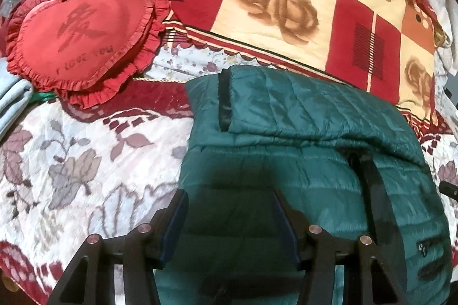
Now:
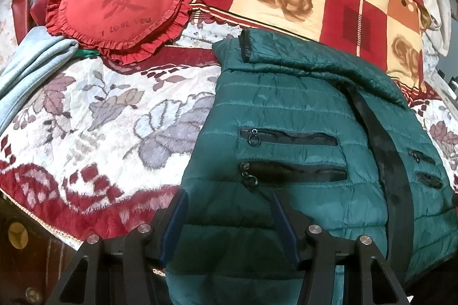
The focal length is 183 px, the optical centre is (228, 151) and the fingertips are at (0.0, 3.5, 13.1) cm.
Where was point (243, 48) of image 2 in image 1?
[222, 106]
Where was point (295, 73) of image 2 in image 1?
[295, 144]
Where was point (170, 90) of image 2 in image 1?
[128, 164]
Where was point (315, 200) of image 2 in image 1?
out of view
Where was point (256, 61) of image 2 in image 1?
[239, 131]
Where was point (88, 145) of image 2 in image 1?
[50, 233]
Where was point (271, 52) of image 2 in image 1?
[261, 119]
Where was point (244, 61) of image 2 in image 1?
[222, 128]
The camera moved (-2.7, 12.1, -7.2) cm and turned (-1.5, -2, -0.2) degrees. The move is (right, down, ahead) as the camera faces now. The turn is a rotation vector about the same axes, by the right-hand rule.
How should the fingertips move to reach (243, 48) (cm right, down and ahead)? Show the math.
In image 1: (222, 106)
Lens distortion: too large to triangulate
Depth ~ 28.0 cm
Right of the camera ~ 2.7 cm
Down from the camera ~ -17.8 cm
Offset = (right, down, depth) - fingertips = (2.7, -17.8, 28.0) - (0.0, 3.5, 13.1) = (2.7, -21.3, 14.9) cm
If I closed now, would that point be between the fingertips? no
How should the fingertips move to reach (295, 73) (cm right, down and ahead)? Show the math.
In image 1: (295, 144)
Lens distortion: too large to triangulate
Depth ~ 27.3 cm
Right of the camera ~ 11.3 cm
Down from the camera ~ -13.1 cm
Offset = (right, down, depth) - fingertips = (11.3, -13.1, 27.3) - (0.0, 3.5, 13.1) = (11.3, -16.6, 14.2) cm
If I closed now, would that point be between the fingertips? no
